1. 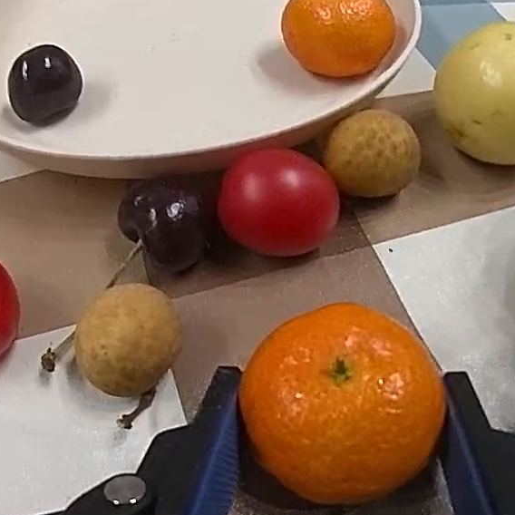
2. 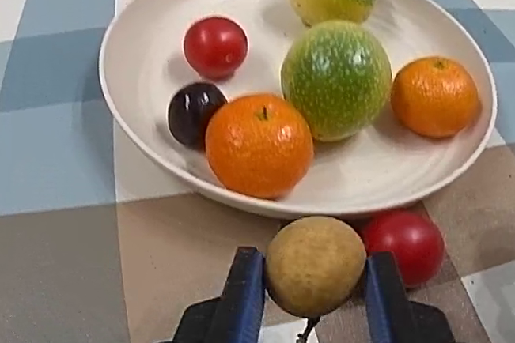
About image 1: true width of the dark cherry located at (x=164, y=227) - 2.7 centimetres
